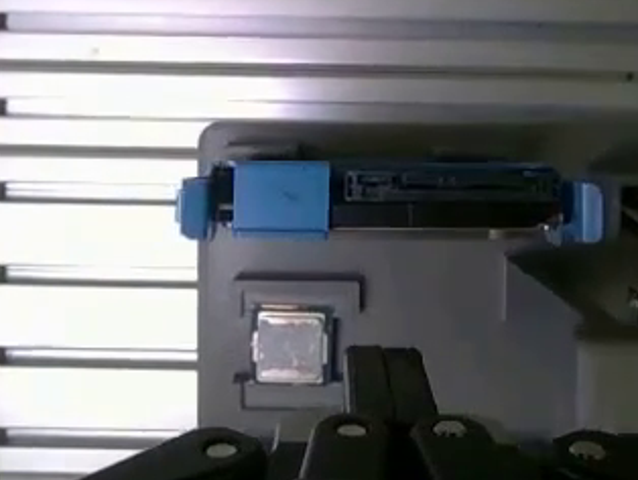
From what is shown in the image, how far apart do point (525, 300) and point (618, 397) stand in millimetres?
109

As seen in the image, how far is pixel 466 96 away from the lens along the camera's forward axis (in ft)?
1.213

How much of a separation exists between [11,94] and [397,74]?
7.12 inches

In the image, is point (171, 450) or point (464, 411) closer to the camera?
point (171, 450)

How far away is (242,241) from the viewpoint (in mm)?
372

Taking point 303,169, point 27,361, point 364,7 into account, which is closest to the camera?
point 303,169

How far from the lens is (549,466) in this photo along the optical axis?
0.111 metres

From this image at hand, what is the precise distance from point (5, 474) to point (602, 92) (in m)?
0.338

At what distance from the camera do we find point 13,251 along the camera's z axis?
0.382 metres

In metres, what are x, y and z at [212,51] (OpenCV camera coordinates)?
(-0.050, -0.088, 0.367)

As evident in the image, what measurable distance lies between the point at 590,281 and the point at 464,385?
76 millimetres

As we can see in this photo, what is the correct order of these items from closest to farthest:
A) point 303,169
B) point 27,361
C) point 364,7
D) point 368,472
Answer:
point 368,472
point 303,169
point 364,7
point 27,361

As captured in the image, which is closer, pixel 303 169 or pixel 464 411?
pixel 303 169

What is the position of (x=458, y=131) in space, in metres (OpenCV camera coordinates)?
(0.065, -0.051, 0.371)

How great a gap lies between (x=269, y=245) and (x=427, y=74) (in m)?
0.108

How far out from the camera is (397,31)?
0.365 m

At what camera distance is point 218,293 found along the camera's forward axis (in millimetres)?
377

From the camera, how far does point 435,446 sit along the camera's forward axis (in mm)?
115

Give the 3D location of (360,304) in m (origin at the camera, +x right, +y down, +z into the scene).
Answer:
(0.019, 0.029, 0.377)

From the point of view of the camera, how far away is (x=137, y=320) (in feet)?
1.269

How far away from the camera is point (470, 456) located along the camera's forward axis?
0.361 ft

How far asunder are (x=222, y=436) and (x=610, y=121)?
30.6 cm

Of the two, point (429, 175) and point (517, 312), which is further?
point (517, 312)
